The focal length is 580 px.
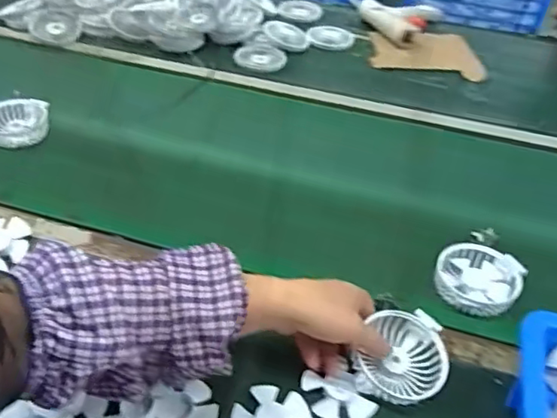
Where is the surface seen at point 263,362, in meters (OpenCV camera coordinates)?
(-0.015, 0.153, 0.574)

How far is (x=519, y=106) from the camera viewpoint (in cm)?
102.7

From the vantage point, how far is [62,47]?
1.108 m

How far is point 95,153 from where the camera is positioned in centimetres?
84.9

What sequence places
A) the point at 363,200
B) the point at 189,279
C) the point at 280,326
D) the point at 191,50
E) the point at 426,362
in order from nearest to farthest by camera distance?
the point at 189,279 → the point at 280,326 → the point at 426,362 → the point at 363,200 → the point at 191,50

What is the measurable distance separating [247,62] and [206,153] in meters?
0.293

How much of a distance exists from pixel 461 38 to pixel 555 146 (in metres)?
0.381

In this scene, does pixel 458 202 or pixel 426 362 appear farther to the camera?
pixel 458 202

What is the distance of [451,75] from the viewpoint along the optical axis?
1115 millimetres

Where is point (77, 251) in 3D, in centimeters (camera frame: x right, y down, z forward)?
(-14.5, 3.1, 41.1)

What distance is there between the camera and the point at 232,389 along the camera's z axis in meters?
0.545

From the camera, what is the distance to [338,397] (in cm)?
55.4

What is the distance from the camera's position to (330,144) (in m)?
0.908

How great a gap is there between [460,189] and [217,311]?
525 millimetres

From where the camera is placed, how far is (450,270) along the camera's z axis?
69.3 cm

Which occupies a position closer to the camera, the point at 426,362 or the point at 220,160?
the point at 426,362

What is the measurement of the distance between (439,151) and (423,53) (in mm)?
333

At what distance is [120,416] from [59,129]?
20.37 inches

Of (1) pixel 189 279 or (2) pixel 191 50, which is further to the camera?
(2) pixel 191 50

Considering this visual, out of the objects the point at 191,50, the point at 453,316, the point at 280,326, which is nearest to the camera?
the point at 280,326

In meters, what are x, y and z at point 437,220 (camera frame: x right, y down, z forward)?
(0.210, 0.016, 0.787)

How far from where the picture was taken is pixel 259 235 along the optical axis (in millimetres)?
783

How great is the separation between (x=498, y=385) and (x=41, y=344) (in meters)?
0.437
